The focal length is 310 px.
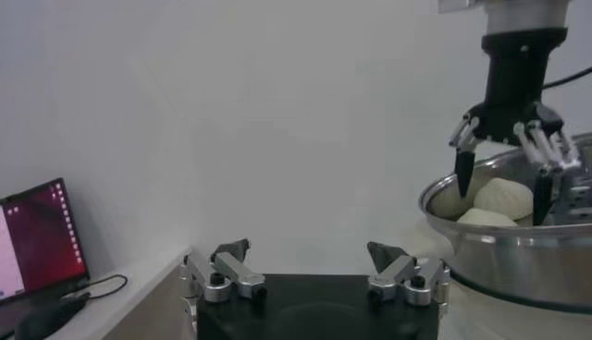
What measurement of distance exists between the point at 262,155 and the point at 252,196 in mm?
98

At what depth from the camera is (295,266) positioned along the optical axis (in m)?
0.717

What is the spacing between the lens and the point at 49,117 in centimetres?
73.9

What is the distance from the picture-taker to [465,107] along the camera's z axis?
647 millimetres

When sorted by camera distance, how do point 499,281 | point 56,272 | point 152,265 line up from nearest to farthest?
point 499,281
point 152,265
point 56,272

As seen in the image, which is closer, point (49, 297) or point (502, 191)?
point (502, 191)

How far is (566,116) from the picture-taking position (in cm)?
63.4

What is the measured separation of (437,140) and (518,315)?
1.477 feet

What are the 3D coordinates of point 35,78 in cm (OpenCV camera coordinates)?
(-63.1, -23.3, 73.3)

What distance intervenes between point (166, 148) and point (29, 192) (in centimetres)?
35.7

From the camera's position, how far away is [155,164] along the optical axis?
728 millimetres

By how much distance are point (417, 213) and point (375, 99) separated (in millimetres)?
271

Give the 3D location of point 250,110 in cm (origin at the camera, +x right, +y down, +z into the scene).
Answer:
(-10.4, -14.7, 69.4)

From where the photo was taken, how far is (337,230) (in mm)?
701

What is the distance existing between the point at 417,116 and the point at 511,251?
0.452 m

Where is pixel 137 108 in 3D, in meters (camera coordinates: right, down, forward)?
(-0.376, -0.157, 0.718)

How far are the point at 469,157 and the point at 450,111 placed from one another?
296 millimetres

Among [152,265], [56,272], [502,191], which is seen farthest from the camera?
[56,272]

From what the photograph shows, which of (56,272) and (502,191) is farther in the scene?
(56,272)

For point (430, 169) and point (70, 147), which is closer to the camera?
point (430, 169)

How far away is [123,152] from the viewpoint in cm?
73.3

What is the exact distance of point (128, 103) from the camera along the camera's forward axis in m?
0.719

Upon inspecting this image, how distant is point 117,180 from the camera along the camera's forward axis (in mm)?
741
